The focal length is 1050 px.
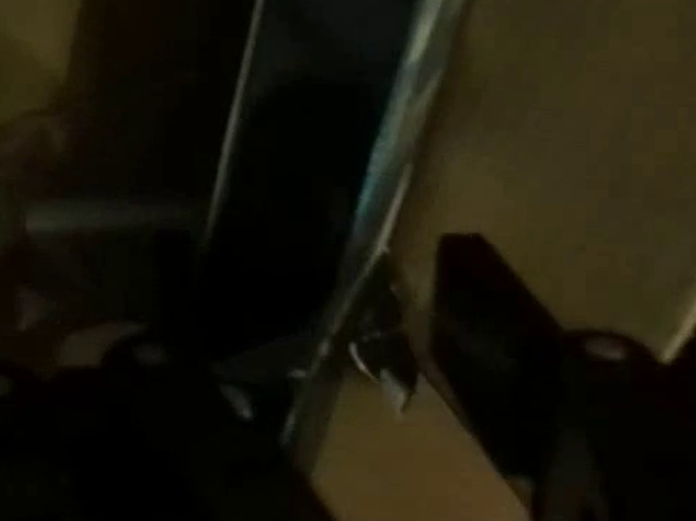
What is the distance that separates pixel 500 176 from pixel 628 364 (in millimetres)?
81

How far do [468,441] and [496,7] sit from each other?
0.304 ft

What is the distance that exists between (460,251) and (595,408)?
52 mm

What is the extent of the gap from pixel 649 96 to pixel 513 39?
32 millimetres

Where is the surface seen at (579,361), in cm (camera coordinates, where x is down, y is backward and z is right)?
(1.2, -13.3, 2.6)

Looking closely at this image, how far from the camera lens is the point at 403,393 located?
0.24 meters

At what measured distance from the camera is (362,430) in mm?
240

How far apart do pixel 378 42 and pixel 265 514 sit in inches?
4.90

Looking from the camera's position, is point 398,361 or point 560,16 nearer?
point 560,16

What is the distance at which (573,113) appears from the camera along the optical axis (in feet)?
0.64

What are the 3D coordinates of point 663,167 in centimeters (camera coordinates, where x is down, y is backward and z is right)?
(-1.5, -18.0, 4.9)

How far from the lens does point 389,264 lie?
9.39 inches

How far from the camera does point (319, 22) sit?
0.19 m

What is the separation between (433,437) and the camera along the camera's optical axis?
0.24 m

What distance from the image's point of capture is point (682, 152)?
17.7 centimetres

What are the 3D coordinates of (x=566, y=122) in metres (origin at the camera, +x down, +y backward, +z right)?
(-0.025, -0.195, 0.038)

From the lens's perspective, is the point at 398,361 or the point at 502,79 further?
the point at 398,361

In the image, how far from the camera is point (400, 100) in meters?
0.21

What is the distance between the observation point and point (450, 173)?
22.1 centimetres
